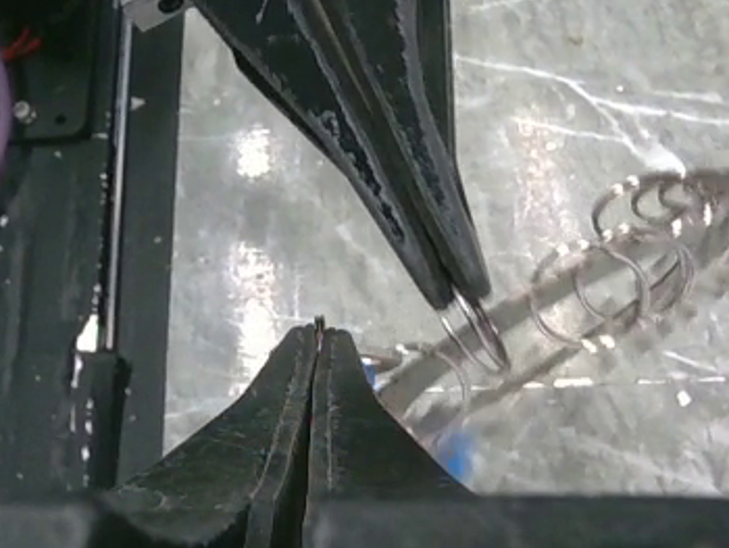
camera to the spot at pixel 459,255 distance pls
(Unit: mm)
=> 146mm.
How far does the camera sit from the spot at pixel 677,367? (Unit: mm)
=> 397mm.
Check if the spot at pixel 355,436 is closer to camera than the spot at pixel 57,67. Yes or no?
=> Yes.
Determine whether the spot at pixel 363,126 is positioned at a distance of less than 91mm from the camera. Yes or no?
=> No.
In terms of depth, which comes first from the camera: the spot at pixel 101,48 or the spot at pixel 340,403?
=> The spot at pixel 340,403.
